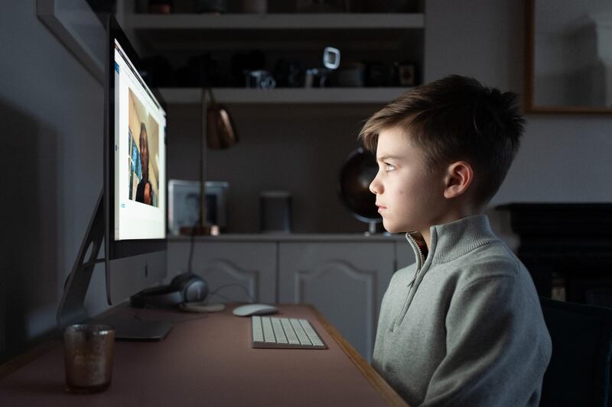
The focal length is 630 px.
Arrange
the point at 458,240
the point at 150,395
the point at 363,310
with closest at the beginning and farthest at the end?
the point at 150,395 → the point at 458,240 → the point at 363,310

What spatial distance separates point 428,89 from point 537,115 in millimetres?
1607

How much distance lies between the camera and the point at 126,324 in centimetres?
117

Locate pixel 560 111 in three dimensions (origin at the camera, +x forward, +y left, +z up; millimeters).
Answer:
(2463, -998, 360)

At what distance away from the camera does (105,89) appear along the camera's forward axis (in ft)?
2.87

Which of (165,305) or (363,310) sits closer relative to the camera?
(165,305)

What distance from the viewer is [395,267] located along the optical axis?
7.53 ft

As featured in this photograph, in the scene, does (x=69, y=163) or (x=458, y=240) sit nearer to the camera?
(x=458, y=240)

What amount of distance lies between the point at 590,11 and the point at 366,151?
106cm

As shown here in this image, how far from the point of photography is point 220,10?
243 centimetres

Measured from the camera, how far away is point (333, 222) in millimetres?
2684

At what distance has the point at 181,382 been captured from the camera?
756 mm

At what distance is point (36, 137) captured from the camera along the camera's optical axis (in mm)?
1153

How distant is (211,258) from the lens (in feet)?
7.59

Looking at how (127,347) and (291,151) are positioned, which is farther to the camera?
(291,151)

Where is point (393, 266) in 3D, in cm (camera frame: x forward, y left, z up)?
(229, -32, -23)

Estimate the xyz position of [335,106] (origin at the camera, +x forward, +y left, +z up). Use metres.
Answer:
(2.51, -0.12, 0.39)

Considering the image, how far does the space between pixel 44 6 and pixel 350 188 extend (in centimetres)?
154

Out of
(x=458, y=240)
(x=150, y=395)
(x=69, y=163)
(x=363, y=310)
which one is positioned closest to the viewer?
(x=150, y=395)

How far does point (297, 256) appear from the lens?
91.0 inches

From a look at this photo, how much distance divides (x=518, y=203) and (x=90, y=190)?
5.09ft

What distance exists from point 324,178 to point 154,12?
0.96m

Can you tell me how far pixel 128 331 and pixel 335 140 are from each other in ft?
5.63
